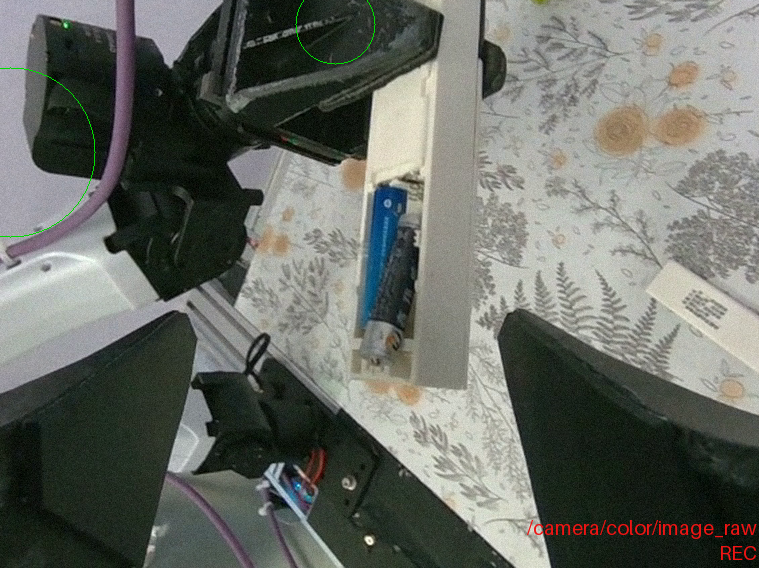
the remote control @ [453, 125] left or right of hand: right
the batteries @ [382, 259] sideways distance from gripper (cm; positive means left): -1
